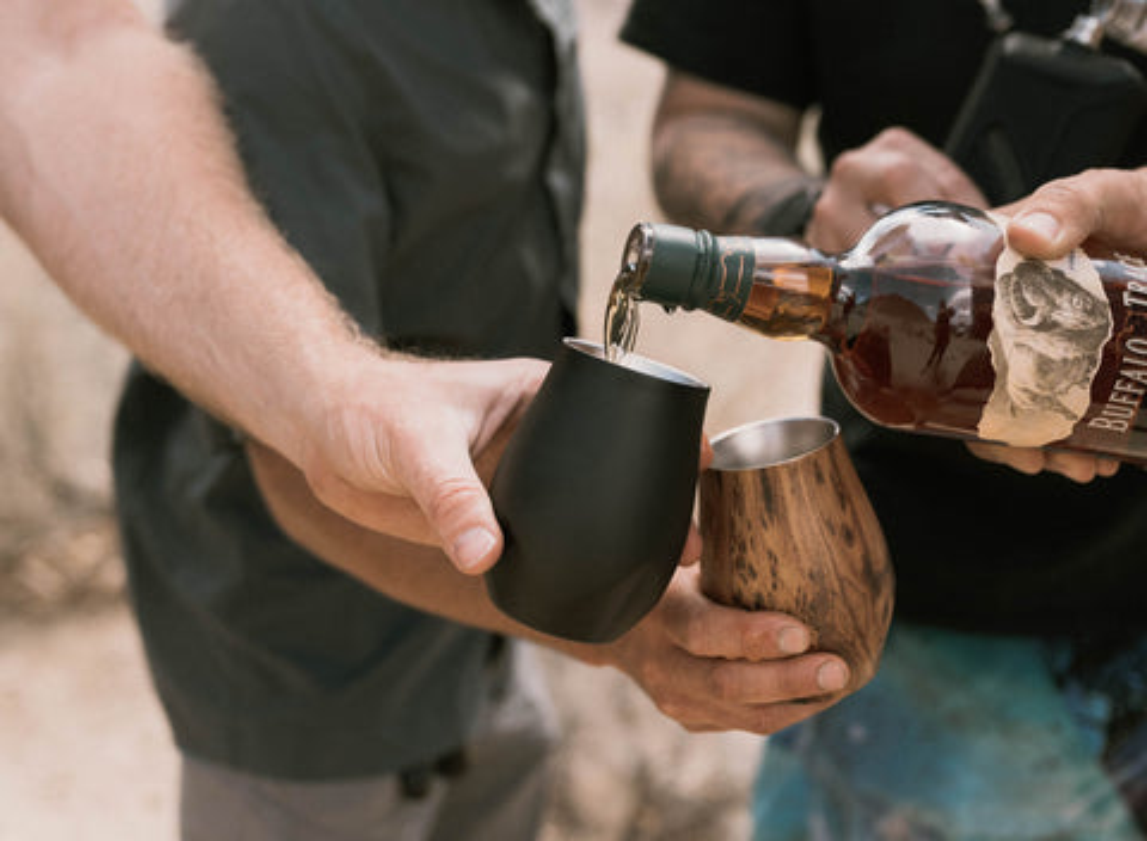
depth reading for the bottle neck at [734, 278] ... 725 mm
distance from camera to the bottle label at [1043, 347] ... 718 mm
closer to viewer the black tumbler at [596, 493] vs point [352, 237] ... the black tumbler at [596, 493]
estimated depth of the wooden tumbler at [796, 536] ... 748 mm
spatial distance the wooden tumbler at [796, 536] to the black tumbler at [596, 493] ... 94 mm
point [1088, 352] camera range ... 724 mm
